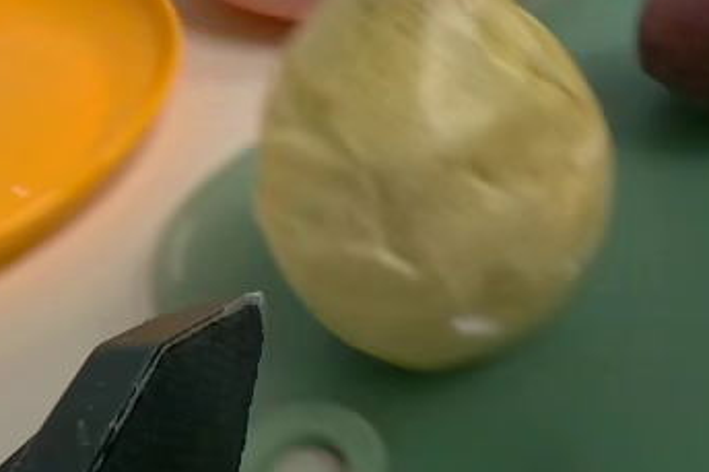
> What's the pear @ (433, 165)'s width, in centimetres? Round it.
~7 centimetres
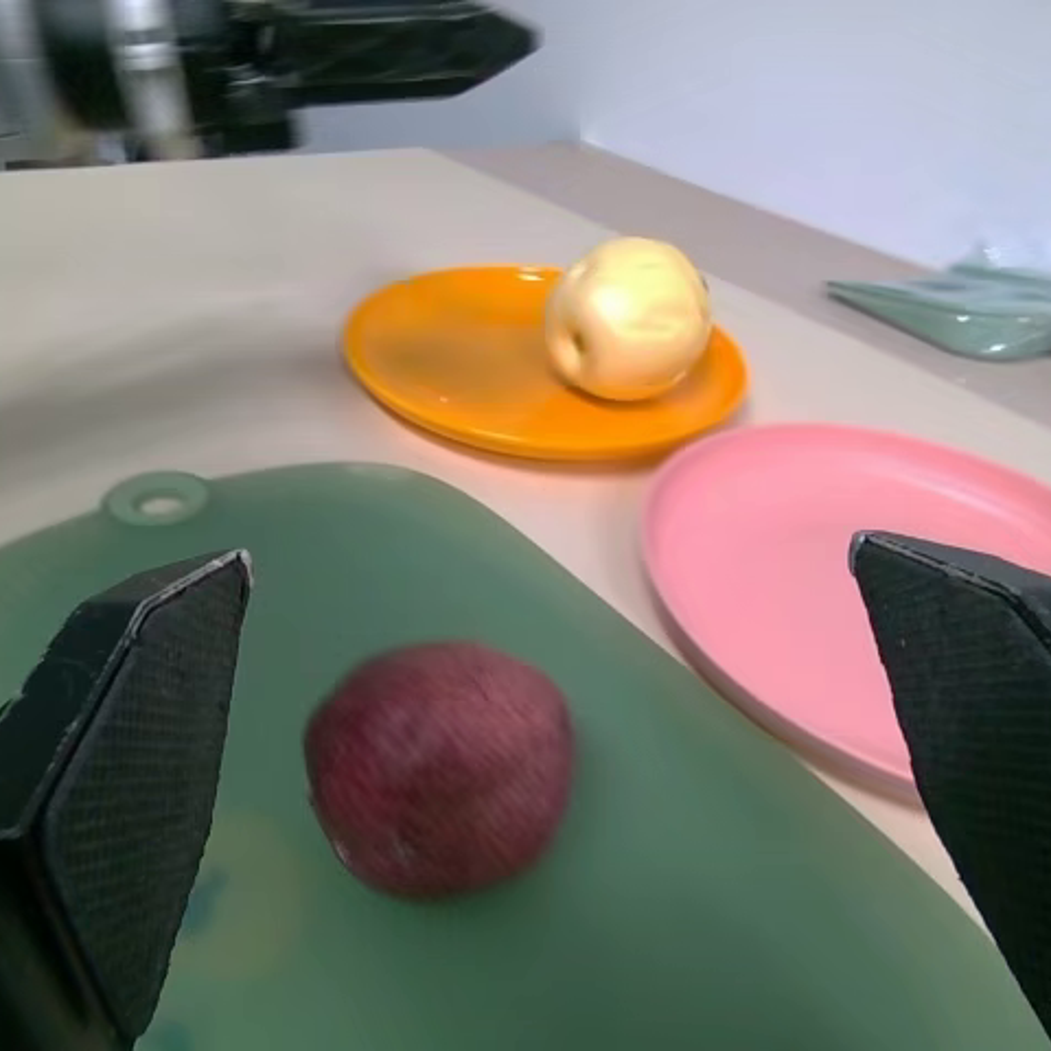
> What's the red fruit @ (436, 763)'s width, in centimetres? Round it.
~6 centimetres
